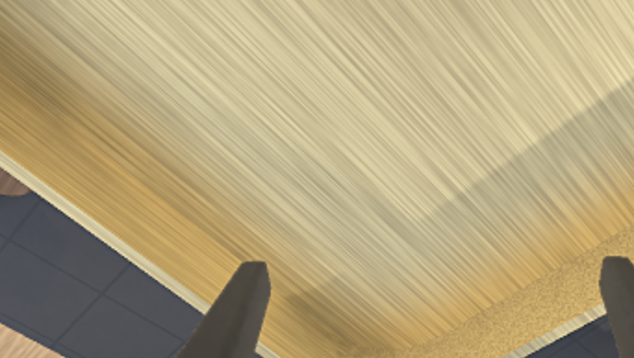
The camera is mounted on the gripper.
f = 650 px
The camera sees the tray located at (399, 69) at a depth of 26 centimeters.
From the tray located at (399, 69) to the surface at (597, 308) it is 14 centimeters.
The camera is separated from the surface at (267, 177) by 30 centimeters.
